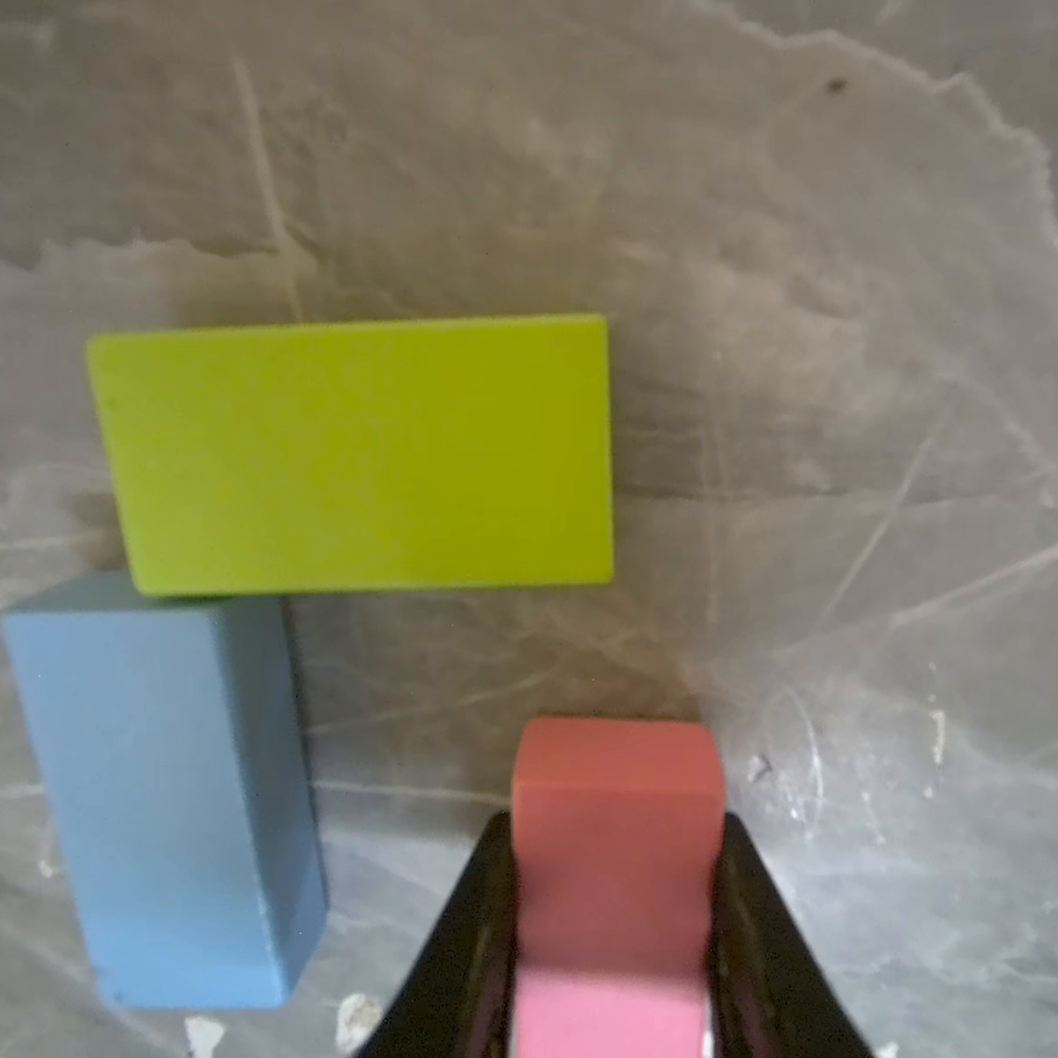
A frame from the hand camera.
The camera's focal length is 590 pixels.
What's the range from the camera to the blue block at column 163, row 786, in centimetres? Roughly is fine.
Depth: 8 cm.
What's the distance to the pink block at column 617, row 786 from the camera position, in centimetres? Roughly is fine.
Its depth is about 8 cm.
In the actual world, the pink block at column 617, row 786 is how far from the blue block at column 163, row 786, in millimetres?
Roughly 62 mm in a straight line.
